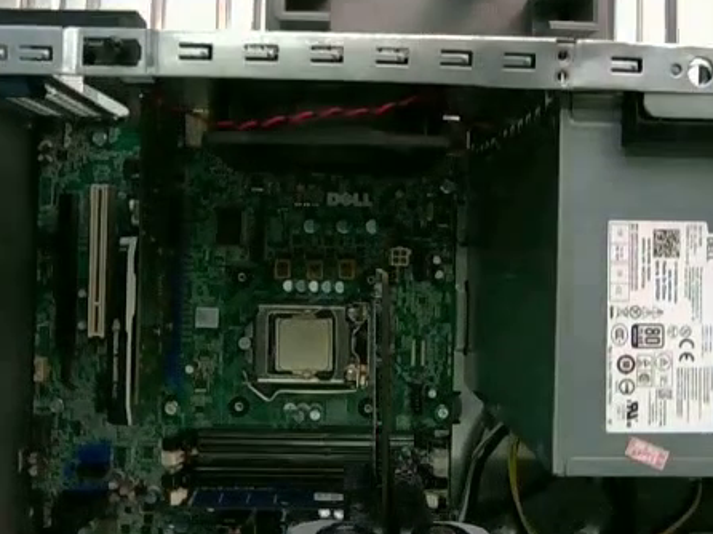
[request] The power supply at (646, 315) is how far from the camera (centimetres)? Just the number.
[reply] 23.4
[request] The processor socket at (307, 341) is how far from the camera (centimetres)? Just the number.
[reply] 36.4
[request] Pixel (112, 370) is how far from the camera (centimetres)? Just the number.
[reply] 29.5
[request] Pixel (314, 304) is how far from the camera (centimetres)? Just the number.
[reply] 36.7
